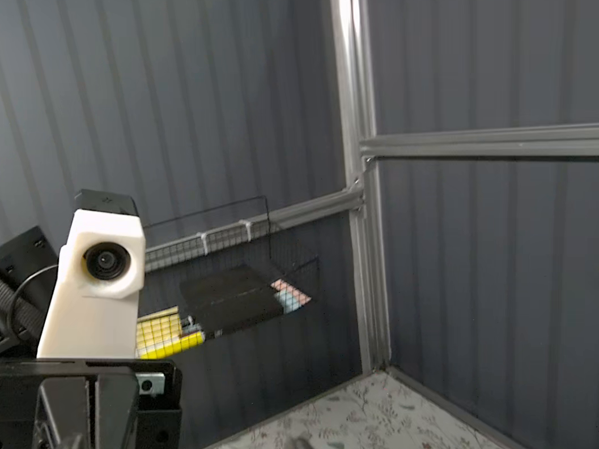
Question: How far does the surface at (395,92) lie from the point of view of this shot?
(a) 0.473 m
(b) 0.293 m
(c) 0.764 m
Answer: (c)

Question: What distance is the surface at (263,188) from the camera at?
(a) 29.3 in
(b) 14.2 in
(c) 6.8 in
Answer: (a)

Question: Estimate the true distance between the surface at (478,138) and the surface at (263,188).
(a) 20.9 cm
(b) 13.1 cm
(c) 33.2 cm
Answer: (c)

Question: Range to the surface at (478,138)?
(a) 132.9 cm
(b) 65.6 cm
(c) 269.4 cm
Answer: (b)

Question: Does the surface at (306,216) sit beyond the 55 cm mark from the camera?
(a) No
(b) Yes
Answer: (b)

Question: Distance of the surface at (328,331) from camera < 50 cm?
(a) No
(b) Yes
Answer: (a)

